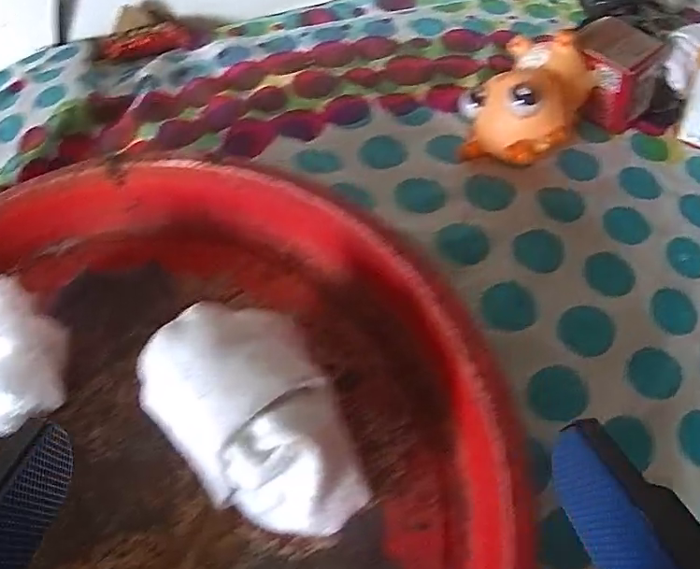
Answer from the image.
(1) Tell me the distance from the viewpoint to the spot at pixel (14, 340).
Solution: 0.200 m.
(2) Tell me the distance from the viewpoint to the spot at pixel (553, 309).
Solution: 0.232 m.
(3) Tell me the distance from the viewpoint to the spot at pixel (657, 130).
Solution: 0.292 m.
